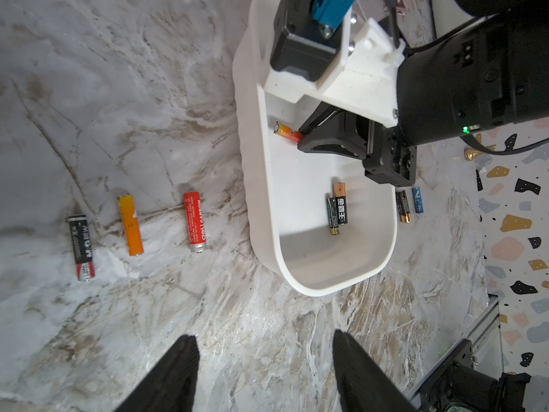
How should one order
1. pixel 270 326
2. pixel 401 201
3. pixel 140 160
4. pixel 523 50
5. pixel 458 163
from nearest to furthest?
1. pixel 523 50
2. pixel 140 160
3. pixel 270 326
4. pixel 401 201
5. pixel 458 163

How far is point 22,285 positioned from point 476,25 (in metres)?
0.299

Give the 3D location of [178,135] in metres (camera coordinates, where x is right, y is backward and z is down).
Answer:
(-0.085, -0.201, -0.057)

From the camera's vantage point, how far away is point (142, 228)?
182 millimetres

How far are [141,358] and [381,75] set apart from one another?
0.835 feet

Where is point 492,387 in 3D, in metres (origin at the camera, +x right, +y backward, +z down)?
(0.370, -0.395, 0.288)

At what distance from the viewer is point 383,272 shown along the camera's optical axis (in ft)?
1.167

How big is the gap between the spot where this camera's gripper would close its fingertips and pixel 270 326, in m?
0.161

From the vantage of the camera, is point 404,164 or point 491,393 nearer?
point 404,164

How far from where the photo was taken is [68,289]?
0.154 m

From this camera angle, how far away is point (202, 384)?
0.199 metres

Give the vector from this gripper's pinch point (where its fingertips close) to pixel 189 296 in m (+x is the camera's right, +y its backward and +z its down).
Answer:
(-0.071, -0.105, 0.020)

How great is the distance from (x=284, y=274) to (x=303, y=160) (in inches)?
5.67

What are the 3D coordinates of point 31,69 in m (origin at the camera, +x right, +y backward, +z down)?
(-0.162, -0.152, -0.085)

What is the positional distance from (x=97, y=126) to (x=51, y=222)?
7.1 centimetres

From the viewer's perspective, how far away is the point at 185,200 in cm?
19.3

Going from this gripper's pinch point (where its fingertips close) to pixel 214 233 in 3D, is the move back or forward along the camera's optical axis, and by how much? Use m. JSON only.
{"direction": "forward", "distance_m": 0.121}

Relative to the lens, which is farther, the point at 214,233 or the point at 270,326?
the point at 270,326

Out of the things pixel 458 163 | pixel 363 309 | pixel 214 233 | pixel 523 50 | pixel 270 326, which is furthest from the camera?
pixel 458 163

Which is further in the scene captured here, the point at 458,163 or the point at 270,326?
the point at 458,163

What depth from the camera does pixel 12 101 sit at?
14.6 centimetres

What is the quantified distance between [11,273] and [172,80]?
173 millimetres

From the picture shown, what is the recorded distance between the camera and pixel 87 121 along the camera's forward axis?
16.7cm

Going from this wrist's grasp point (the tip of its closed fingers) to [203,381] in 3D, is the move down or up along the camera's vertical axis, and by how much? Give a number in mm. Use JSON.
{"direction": "down", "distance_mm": 94}

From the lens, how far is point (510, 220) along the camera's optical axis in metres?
0.591

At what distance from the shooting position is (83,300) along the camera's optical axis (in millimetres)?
158

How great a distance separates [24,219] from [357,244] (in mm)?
303
